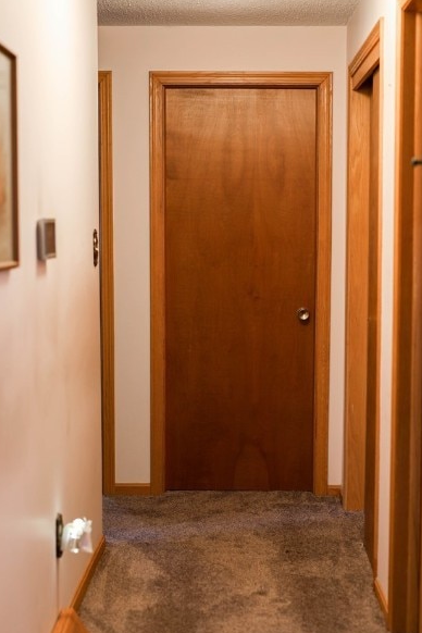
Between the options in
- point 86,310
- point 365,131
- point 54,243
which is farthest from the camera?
point 365,131

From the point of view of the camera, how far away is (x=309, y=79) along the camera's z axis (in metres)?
4.64

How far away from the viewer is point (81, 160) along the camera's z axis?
3.46 m

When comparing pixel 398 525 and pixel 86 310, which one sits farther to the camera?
pixel 86 310

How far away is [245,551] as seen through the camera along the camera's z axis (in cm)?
391

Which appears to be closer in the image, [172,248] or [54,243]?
[54,243]

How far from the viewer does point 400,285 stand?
2.95m

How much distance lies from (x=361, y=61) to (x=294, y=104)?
2.44 ft

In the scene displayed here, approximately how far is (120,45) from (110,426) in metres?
1.85

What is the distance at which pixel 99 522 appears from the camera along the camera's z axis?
3902 mm

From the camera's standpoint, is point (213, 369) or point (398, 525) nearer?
point (398, 525)

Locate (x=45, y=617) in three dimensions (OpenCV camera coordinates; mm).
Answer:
(-479, 868, 2749)

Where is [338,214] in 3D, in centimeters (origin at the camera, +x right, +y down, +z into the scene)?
(62, -50, 468)

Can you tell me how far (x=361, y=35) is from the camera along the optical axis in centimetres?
402

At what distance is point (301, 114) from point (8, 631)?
3.12m

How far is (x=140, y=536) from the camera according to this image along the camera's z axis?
4.13 m

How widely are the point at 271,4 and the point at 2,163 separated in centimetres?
229

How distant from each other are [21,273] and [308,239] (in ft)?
8.19

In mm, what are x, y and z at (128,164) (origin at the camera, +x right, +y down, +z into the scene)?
(-398, -735, 4673)

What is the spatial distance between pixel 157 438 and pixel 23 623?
7.65ft

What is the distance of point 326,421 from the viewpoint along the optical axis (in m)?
4.76

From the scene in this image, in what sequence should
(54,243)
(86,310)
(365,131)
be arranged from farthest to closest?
(365,131), (86,310), (54,243)

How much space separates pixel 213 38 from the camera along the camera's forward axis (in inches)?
182
